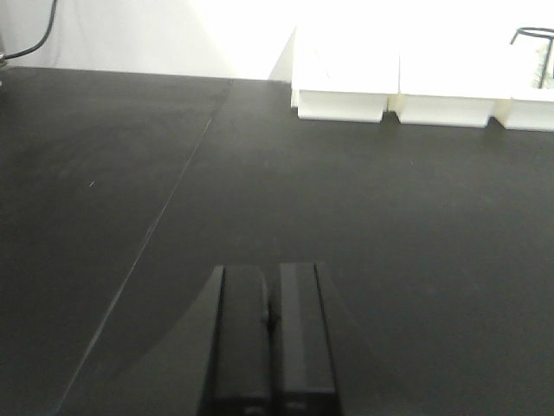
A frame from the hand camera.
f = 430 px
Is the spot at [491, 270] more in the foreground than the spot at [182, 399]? no
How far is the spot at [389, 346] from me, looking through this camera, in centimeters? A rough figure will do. approximately 30 centimeters
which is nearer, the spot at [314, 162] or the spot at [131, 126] the spot at [314, 162]
